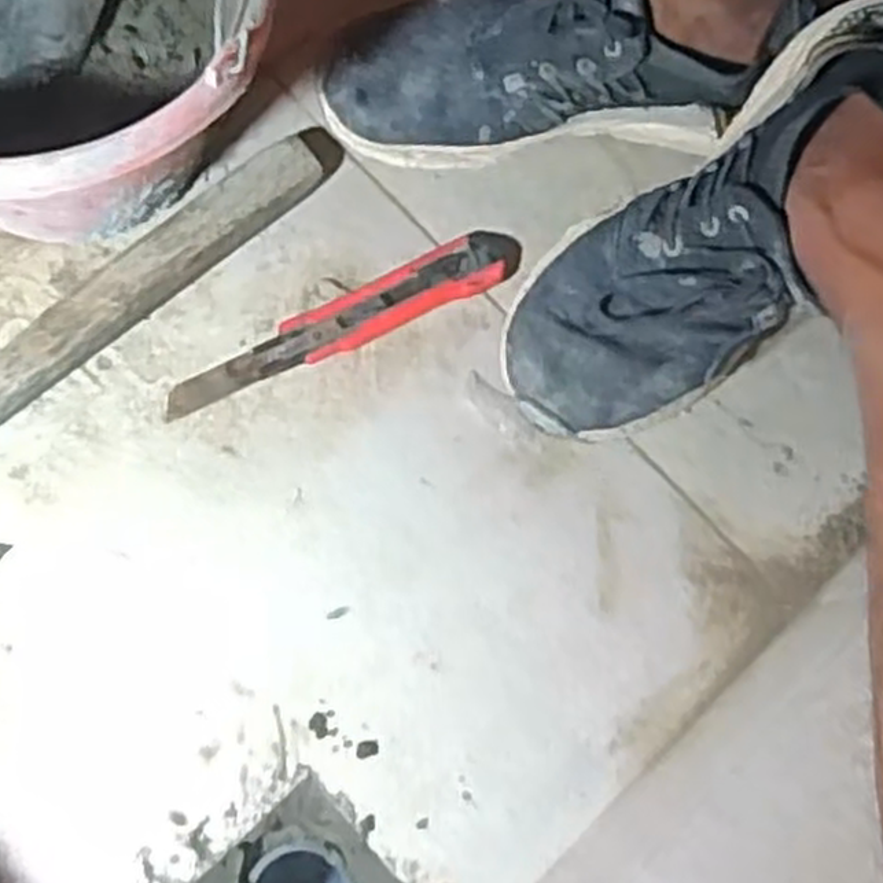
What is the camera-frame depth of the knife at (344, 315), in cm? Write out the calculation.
Edges: (168, 400), (520, 244)
Actual size across the line of sight ≈ 21.7 cm
Apparent size = √((520 - 168)² + (400 - 244)²) = 385 px
Focal length ≈ 1070 px
Depth = focal length × actual size / apparent size = 1070 × 21.7 / 385 = 60.3 cm
